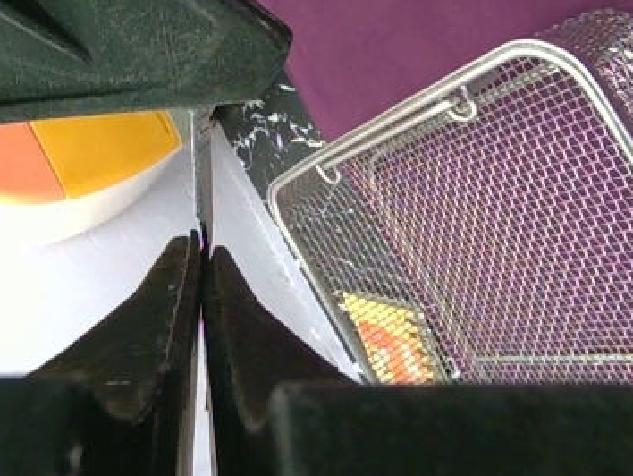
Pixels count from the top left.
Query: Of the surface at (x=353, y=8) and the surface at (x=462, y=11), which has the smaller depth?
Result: the surface at (x=462, y=11)
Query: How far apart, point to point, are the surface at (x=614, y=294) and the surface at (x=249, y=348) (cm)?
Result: 32.3 centimetres
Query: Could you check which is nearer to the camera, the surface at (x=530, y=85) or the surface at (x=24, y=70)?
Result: the surface at (x=24, y=70)
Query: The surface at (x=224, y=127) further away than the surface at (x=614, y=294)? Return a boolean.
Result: true
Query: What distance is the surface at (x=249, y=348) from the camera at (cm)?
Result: 9.2 centimetres
